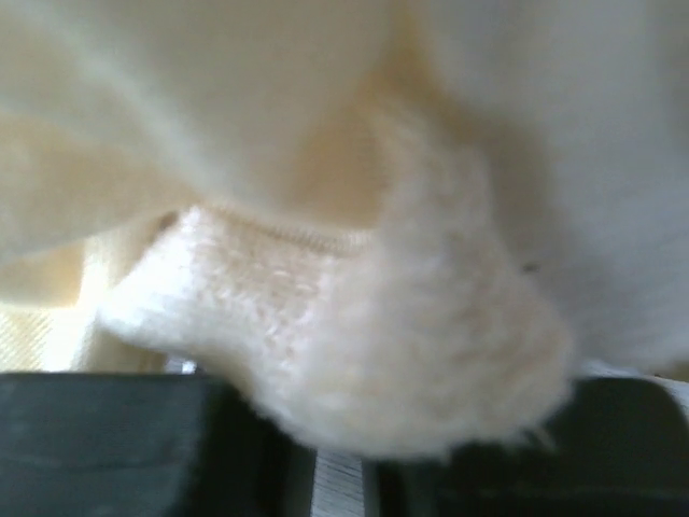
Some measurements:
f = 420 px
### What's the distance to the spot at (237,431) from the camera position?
3.5 cm

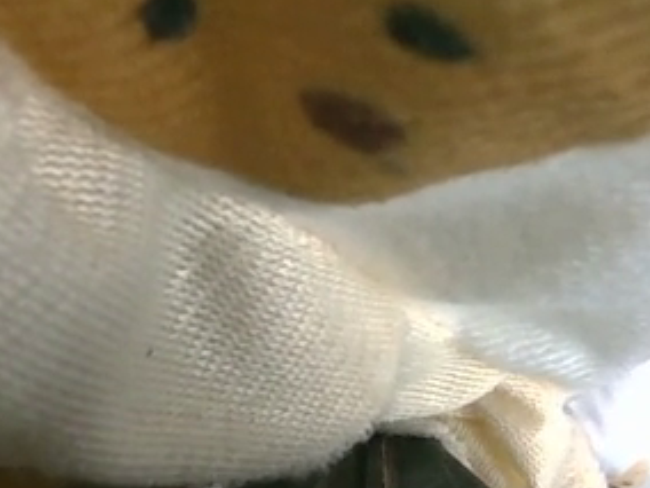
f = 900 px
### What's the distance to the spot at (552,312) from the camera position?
9.6 cm

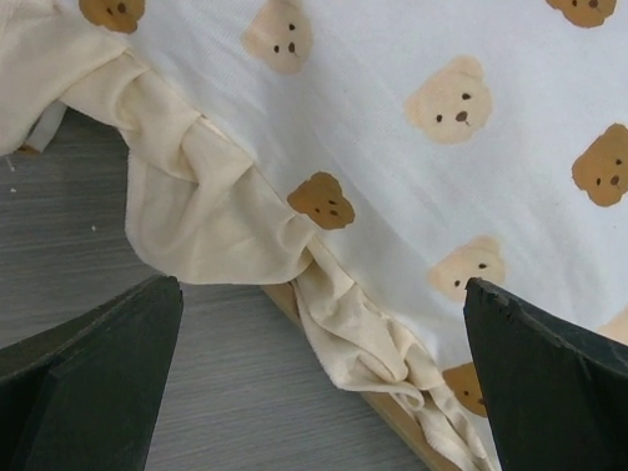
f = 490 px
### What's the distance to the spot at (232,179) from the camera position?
24.2 cm

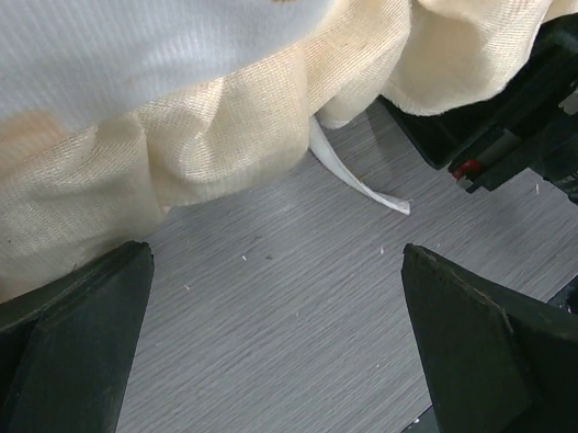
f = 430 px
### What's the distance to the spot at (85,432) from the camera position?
10.1 cm

